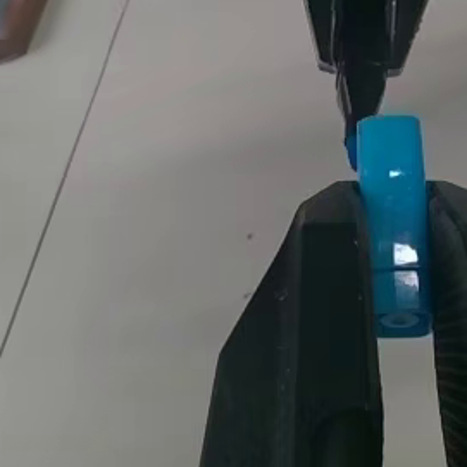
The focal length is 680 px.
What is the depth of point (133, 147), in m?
0.318
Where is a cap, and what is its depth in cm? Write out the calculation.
Pixel: (392, 200)
Edges: (387, 116), (402, 336)
Apparent size = √((402 − 387)² + (336 − 116)²) = 221 px
Real size ≈ 3.1 cm
Depth = focal length × real size ÷ apparent size = 680 × 3.1 ÷ 221 = 9.5 cm
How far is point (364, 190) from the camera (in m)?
0.097
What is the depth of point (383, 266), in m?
0.092
